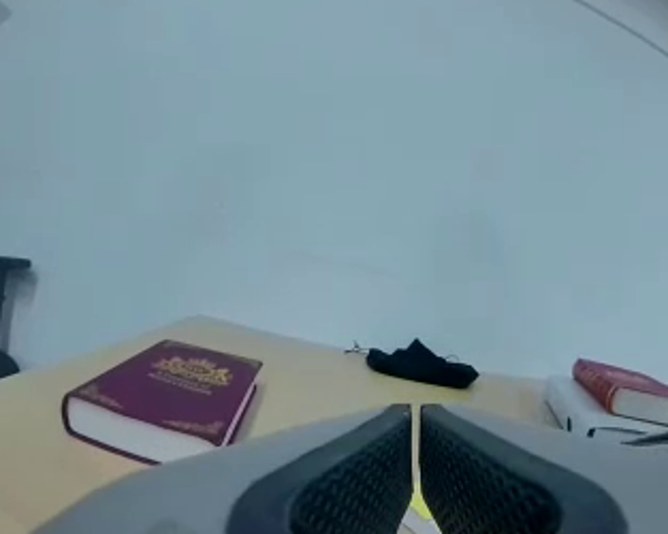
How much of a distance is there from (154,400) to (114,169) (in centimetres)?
80.9

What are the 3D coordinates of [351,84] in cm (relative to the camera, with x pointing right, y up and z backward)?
(3.0, 49.4, -80.3)

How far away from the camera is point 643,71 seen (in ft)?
2.39

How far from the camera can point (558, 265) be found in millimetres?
776

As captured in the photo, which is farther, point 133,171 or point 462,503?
point 133,171

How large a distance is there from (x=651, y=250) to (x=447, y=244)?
29.73 inches

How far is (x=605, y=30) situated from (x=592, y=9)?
10.2 cm

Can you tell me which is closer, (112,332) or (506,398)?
(506,398)

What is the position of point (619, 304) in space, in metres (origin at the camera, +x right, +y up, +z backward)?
(0.885, -0.134, -0.762)

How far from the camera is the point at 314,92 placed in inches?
31.86

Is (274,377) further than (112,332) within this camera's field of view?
No

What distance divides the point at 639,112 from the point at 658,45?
16.91 inches

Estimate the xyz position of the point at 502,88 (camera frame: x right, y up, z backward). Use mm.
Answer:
(474, 529, -774)

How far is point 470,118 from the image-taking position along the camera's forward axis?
0.78 m

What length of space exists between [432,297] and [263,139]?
23.75 inches

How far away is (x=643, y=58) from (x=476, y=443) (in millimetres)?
1543

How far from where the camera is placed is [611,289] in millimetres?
763

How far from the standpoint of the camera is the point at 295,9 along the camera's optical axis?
2.655 ft

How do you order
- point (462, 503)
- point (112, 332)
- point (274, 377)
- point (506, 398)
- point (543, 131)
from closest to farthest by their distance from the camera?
point (462, 503)
point (274, 377)
point (506, 398)
point (543, 131)
point (112, 332)

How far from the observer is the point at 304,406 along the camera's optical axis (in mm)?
457

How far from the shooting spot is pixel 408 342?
807mm

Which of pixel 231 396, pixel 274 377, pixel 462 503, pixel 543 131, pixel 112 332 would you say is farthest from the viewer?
pixel 112 332

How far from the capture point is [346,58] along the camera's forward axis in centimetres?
80.2
